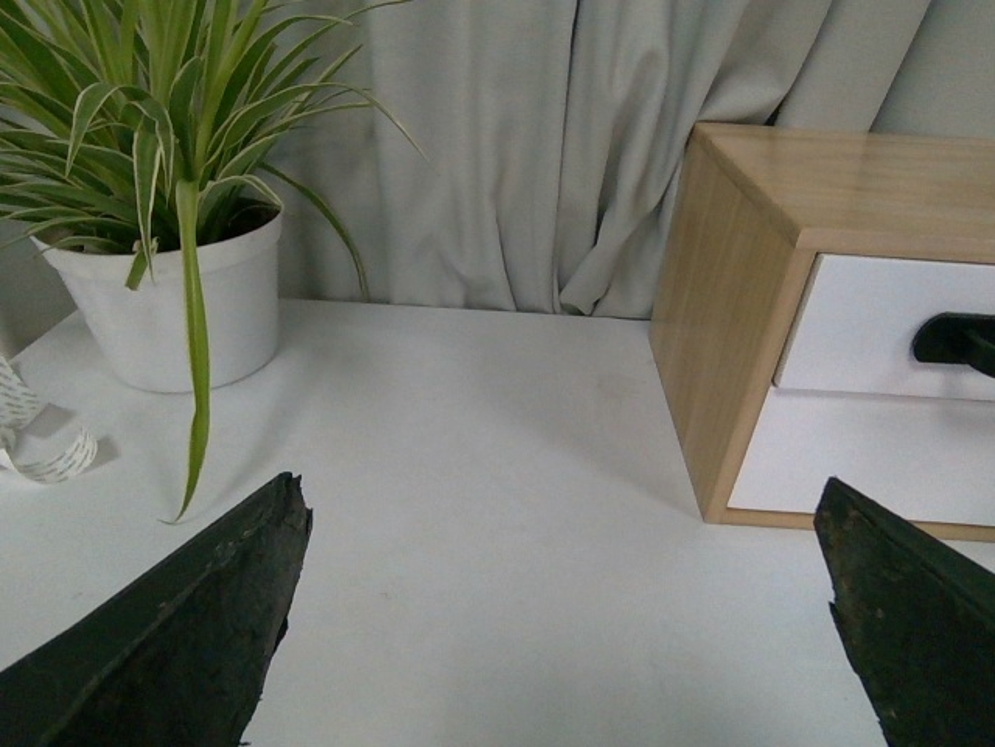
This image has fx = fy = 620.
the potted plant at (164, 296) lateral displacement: left: 24.7 cm
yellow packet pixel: not in frame
